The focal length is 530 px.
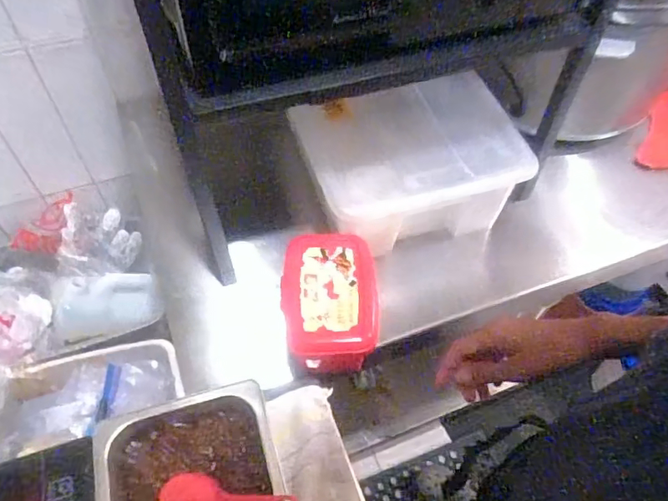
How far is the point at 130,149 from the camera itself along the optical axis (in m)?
1.000

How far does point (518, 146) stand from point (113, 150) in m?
0.725

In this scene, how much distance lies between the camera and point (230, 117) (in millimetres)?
536

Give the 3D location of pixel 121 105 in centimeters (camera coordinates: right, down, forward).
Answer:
(-36.9, -25.2, 92.4)

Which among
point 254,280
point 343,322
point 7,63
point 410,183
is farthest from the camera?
point 7,63

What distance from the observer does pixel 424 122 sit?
72.7 centimetres

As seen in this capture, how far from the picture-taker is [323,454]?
601mm

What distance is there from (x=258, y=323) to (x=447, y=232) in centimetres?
30.3

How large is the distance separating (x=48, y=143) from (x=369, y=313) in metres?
0.718

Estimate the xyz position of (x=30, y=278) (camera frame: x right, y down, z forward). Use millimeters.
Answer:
(-577, 53, 1012)

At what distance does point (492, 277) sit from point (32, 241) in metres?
0.866

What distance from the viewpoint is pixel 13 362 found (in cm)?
89.9

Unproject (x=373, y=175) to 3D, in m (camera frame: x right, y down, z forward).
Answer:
(0.050, -0.094, 0.670)

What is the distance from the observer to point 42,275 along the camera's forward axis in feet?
3.355

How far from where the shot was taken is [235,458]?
0.563m

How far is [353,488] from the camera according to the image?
587 millimetres

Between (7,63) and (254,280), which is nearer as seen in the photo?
(254,280)

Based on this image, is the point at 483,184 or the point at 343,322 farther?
the point at 483,184

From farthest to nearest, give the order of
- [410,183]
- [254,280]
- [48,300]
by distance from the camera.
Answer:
[48,300] → [254,280] → [410,183]

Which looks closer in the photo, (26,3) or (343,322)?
(343,322)

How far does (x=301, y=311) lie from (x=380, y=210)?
6.13 inches

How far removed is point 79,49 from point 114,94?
9.3 cm

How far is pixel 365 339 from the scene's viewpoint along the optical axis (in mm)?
592
